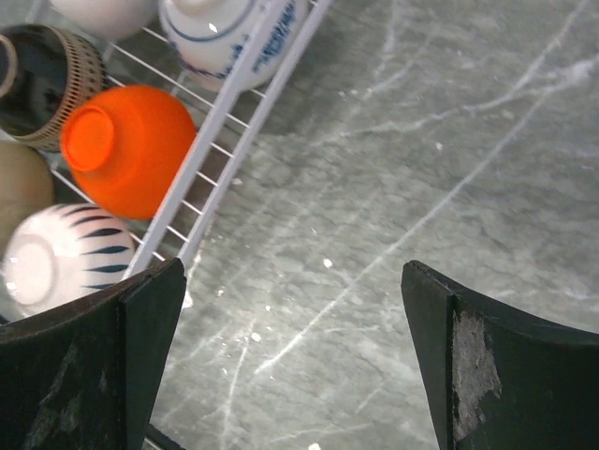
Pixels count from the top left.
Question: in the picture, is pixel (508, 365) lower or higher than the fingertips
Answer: Lower

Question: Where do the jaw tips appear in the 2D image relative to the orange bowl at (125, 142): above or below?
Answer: Below

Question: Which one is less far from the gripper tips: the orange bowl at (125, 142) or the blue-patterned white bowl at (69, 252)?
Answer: The orange bowl

